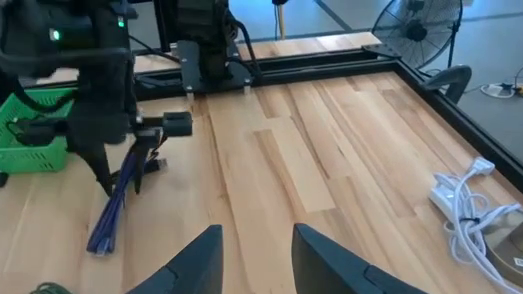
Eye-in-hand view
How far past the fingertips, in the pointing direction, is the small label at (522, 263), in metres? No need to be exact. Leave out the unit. 0.20
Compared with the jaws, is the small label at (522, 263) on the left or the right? right
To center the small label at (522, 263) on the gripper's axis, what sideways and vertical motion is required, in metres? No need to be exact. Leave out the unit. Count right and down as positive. [0.30, 0.15]
